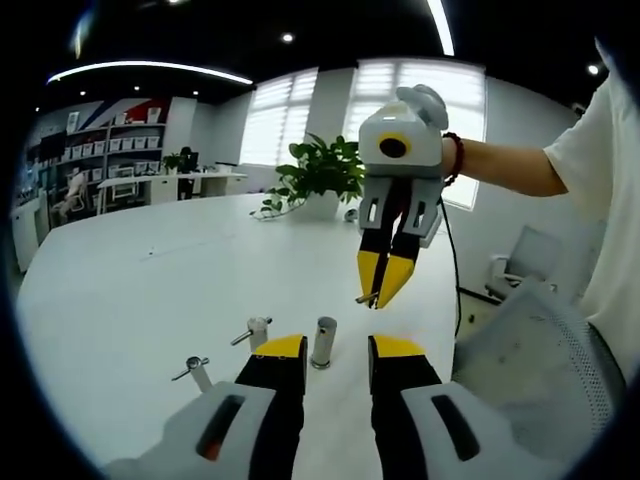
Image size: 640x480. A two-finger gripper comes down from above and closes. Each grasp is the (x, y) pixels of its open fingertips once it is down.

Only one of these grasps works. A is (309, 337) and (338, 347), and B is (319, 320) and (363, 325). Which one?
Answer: A

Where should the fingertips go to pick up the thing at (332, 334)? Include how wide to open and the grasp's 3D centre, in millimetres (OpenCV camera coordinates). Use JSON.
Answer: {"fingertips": [[304, 339], [342, 347]], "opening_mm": 41, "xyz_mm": [-11, 105, 205]}

